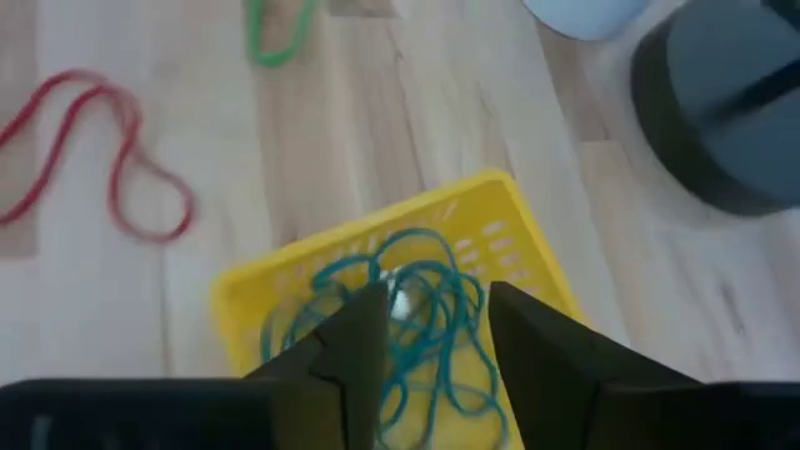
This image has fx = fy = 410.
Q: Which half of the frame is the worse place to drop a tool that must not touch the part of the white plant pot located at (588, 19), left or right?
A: right
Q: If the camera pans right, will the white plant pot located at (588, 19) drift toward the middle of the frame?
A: yes
